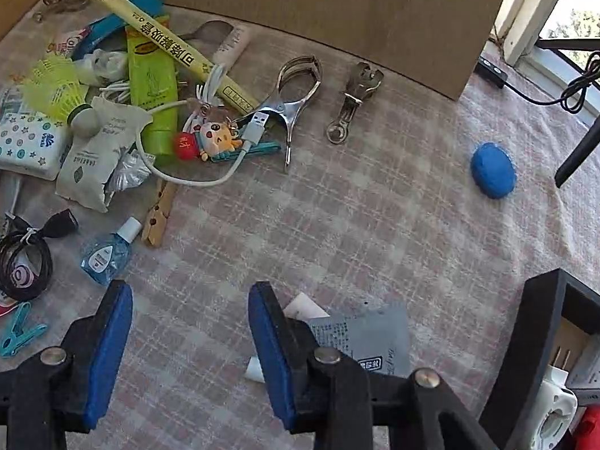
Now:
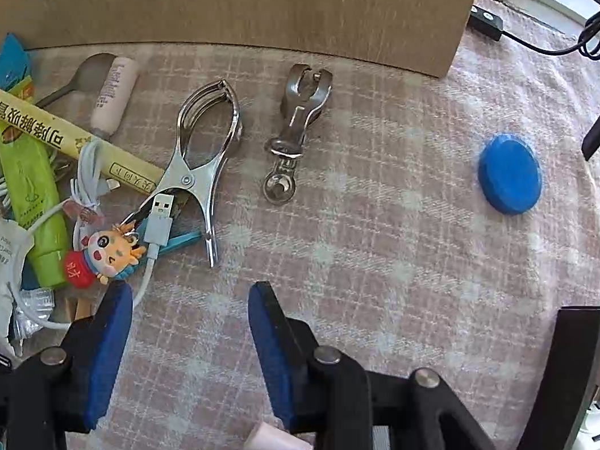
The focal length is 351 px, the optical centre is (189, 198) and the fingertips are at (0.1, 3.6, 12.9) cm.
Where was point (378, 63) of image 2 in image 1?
[413, 79]
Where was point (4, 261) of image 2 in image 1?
[114, 133]
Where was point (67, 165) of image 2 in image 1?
[186, 82]
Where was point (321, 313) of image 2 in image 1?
[353, 220]
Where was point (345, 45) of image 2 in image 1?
[394, 61]
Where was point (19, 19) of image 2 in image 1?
out of view
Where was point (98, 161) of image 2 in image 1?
[220, 80]
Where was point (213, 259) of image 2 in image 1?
[287, 163]
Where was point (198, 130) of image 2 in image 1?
[288, 86]
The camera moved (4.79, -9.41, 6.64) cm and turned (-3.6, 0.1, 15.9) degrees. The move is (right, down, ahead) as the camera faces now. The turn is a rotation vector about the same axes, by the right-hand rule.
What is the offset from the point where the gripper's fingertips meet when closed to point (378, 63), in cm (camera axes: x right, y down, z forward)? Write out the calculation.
Same point in image 1: (413, 79)
Lens distortion: too large to triangulate
Estimated depth ≈ 19.3 cm
Right of the camera ≈ 12.4 cm
Down from the camera ≈ -8.9 cm
Offset = (right, down, depth) − fingertips = (12.4, -8.9, 19.3) − (0.1, 3.6, 12.9) = (12.3, -12.5, 6.4) cm
Between the fingers? no
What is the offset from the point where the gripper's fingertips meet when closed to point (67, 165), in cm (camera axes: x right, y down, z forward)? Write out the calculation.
Same point in image 1: (186, 82)
Lens distortion: small
With the camera's turn undone = (186, 82) rotated by (3.6, -0.1, -15.9) degrees = (150, 63)
Parallax in y = 63 − 165 = -102 px
Pixels from centre = 63 − 198 = -135 px
Depth = (focal length × move down − pixels from centre × move ahead) / parallax = (351 × (-9.41) − (-135) × 6.64) / (-102) = (-3302.91 − (-896.4)) / (-102) = -2406.51 / (-102) = 23.6 cm
Right of the camera ≈ -8.6 cm
Down from the camera ≈ -2.4 cm
Offset = (right, down, depth) − fingertips = (-8.6, -2.4, 23.6) − (0.1, 3.6, 12.9) = (-8.7, -6.0, 10.7) cm
Between the fingers? no
